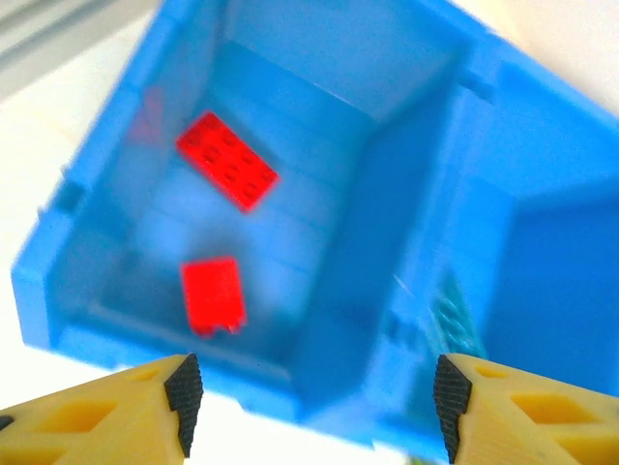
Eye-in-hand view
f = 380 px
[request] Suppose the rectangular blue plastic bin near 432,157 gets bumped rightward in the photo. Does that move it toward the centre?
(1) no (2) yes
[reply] 1
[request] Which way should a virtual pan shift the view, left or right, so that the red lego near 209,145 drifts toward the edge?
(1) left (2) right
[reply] 2
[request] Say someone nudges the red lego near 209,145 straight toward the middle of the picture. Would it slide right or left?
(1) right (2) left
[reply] 1
